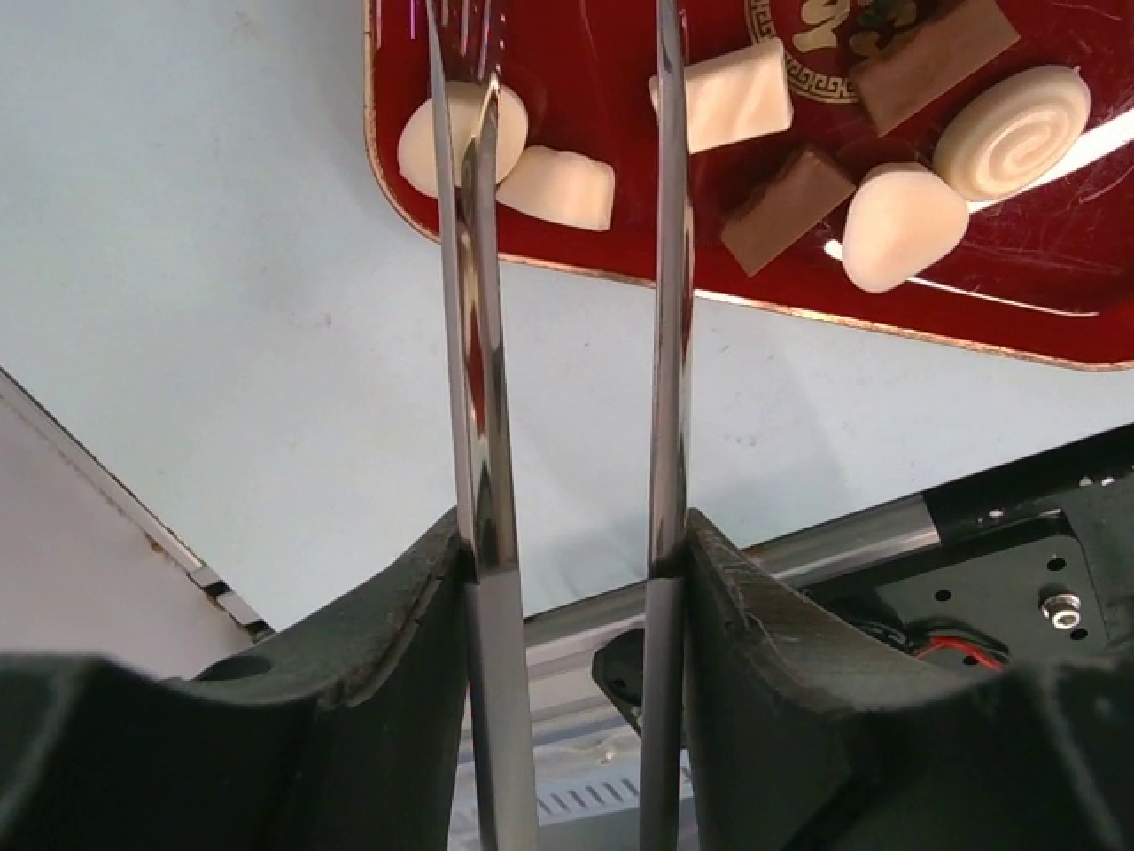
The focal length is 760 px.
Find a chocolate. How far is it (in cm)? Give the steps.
Location: (810, 187)
Opposite edges: (734, 255), (835, 163)
Span in pixels = √((835 − 734)² + (255 − 163)²) = 137 px
True span ≈ 3.5 cm
Depth = focal length × true span ÷ span in pixels = 760 × 3.5 ÷ 137 = 19.4 cm
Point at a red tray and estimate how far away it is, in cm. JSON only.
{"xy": [1127, 247], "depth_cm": 21.9}
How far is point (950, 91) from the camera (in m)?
0.199
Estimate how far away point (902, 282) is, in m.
0.214
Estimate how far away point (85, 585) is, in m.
0.366
